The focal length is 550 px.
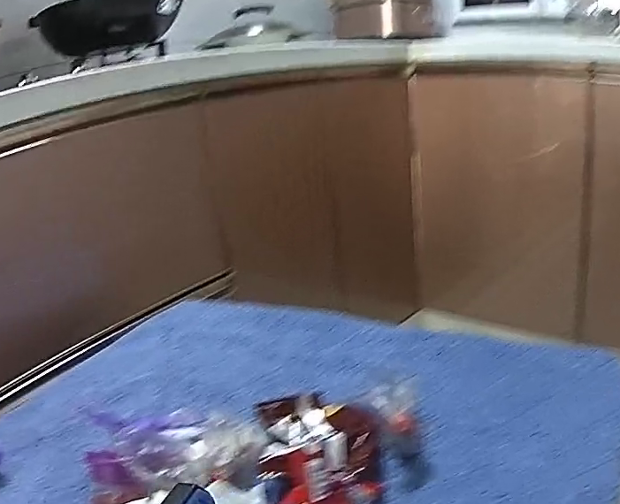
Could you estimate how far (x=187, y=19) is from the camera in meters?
1.394

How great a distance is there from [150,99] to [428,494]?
684 millimetres

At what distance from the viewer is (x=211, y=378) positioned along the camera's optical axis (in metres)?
0.537

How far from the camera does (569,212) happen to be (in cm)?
107.8

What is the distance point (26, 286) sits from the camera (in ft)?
2.235

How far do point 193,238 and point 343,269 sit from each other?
1.344ft

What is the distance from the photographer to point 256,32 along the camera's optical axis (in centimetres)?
131.6

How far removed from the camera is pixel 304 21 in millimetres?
1702

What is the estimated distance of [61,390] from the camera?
56.0cm

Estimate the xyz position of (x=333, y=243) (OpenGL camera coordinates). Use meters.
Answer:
(0.050, 0.017, -1.154)

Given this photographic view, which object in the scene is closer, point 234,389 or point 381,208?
point 234,389

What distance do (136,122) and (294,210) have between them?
1.254 ft

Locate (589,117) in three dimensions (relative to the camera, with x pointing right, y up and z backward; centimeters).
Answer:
(55.1, 29.6, -98.7)

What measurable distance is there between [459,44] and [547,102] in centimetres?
24.4

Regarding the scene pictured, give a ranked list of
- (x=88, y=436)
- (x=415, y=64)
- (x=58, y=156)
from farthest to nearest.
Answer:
(x=415, y=64) > (x=58, y=156) > (x=88, y=436)

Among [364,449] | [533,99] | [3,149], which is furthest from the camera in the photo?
[533,99]

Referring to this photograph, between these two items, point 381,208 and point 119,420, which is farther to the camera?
point 381,208

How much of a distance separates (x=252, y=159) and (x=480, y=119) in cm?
53.7

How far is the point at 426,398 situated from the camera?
0.446 m

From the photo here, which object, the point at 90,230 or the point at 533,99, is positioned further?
the point at 533,99

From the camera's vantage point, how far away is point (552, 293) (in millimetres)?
1164

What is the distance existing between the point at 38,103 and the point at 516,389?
67.3 cm

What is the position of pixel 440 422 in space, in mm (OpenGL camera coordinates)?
(102, -136, -411)
